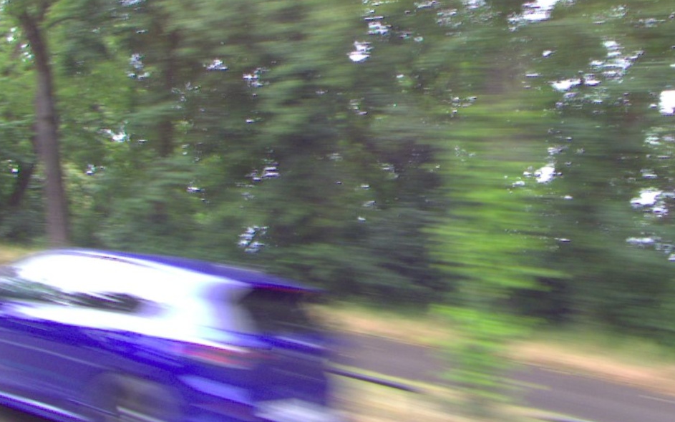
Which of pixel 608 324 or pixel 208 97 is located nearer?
pixel 608 324

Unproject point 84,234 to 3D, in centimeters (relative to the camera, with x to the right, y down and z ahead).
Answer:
(-890, 89, 2638)

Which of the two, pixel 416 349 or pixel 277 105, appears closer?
pixel 416 349

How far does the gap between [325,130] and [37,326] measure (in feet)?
34.5

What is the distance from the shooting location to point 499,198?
22.0ft

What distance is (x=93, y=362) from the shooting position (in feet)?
16.4

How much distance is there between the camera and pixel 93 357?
16.6 feet

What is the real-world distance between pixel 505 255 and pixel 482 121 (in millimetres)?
1375

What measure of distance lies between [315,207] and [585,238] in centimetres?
591

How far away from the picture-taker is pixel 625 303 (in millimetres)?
15431

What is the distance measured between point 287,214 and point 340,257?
1.45 m

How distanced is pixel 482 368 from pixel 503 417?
710 mm

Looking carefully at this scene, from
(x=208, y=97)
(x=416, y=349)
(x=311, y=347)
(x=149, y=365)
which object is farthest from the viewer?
(x=208, y=97)

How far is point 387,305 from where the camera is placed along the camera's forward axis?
16.8 metres

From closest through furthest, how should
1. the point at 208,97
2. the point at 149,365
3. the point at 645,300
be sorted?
1. the point at 149,365
2. the point at 645,300
3. the point at 208,97

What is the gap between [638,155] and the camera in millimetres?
13455

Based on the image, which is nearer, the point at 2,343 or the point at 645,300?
the point at 2,343

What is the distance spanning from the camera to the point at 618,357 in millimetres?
11367

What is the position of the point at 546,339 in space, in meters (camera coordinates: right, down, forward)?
(3.96, 2.33, 12.91)

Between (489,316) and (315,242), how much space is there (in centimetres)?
939

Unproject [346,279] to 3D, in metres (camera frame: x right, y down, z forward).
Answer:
(0.22, 1.45, 15.63)

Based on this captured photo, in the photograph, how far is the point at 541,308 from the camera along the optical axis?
16.2 meters

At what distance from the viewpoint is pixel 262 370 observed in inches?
187
